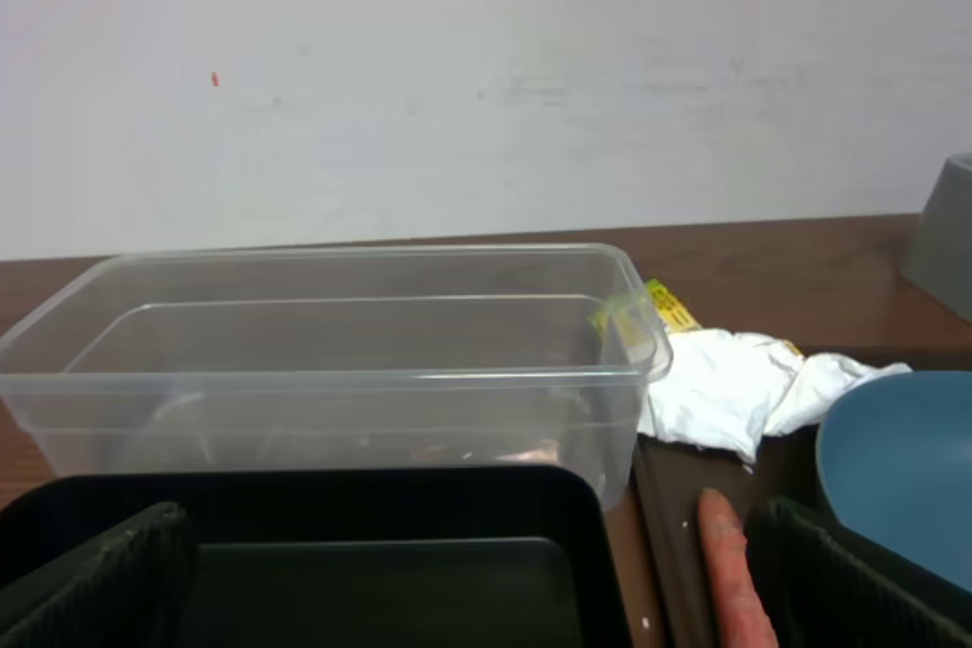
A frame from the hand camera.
From where the picture was taken, the white tissue seen at (x=742, y=393) is about 329 millimetres away.
Right now, the orange carrot seen at (x=742, y=620) is 186 millimetres from the gripper tips.
The end effector points straight at the black tray seen at (x=454, y=557) after shifting 8 millimetres left and 150 millimetres down.
The side-to-side move that centers the gripper on the blue plate seen at (x=929, y=443) is 244 millimetres right.
Along where the gripper points, the separation between its tips and the black tray seen at (x=454, y=557) is 130 millimetres.
